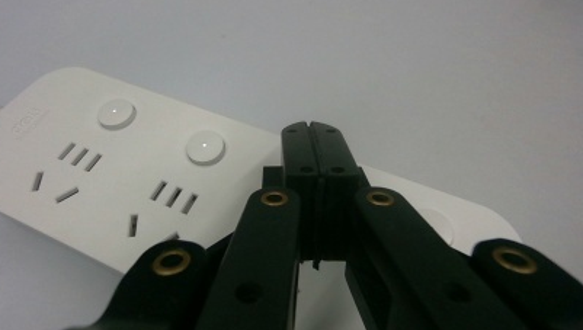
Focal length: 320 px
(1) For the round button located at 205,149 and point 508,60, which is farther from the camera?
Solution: point 508,60
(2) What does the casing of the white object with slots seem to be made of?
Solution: White plastic
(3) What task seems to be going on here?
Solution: The gripper seems to be reaching toward a power strip, perhaps to press one of its switches.
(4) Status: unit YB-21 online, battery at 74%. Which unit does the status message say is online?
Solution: The unit that is online is YB-21.
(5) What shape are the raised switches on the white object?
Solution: Round
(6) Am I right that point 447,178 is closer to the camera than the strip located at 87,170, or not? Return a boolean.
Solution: false
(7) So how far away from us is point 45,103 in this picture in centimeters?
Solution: around 13.2 cm
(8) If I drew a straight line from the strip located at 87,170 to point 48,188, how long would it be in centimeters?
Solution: around 1.4 cm
